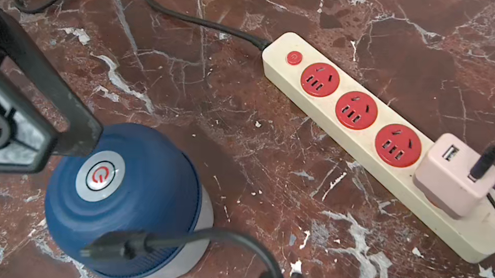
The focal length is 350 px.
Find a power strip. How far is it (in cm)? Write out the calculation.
Pixel: (383, 142)
Edge pixels: (364, 167), (407, 121)
Apparent size = √((407 − 364)² + (167 − 121)²) = 63 px
True size ≈ 5.2 cm
Depth = focal length × true size ÷ apparent size = 350 × 5.2 ÷ 63 = 28.9 cm
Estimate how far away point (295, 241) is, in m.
0.28
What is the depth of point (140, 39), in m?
0.43
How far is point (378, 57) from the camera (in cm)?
37.4
